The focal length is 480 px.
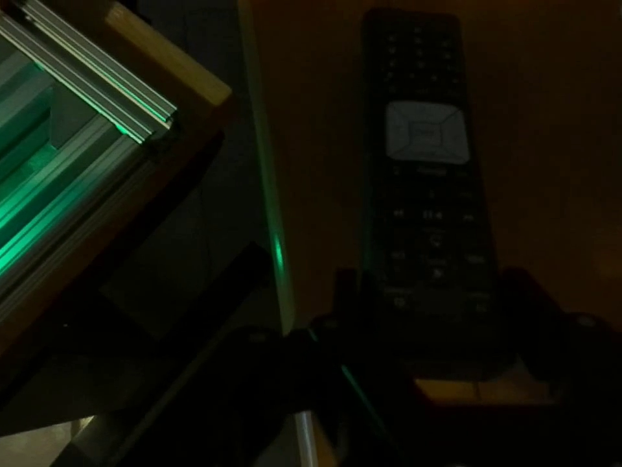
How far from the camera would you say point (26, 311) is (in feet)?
1.12

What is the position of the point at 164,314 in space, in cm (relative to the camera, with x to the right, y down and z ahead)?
(-31.9, 17.8, 107.0)

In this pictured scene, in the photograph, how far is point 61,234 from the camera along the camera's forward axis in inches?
12.35

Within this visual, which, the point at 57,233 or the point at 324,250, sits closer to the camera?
the point at 324,250

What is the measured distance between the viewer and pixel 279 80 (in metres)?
0.26

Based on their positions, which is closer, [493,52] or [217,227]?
[493,52]

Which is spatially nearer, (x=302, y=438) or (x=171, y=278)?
(x=302, y=438)

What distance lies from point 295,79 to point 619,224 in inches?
7.52

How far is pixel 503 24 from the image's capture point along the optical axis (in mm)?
276

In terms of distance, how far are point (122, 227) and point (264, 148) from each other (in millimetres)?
169

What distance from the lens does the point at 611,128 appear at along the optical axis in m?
0.26

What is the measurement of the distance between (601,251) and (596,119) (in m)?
0.08

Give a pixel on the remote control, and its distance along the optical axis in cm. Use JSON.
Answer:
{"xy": [426, 188], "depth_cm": 16.5}

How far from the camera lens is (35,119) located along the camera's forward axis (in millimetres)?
342

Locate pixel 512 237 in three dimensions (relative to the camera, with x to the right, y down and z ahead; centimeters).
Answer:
(10.5, 0.2, 24.0)

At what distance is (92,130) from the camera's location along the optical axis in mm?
324

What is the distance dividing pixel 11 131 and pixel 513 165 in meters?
0.32

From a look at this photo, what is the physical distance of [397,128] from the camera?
18.0cm
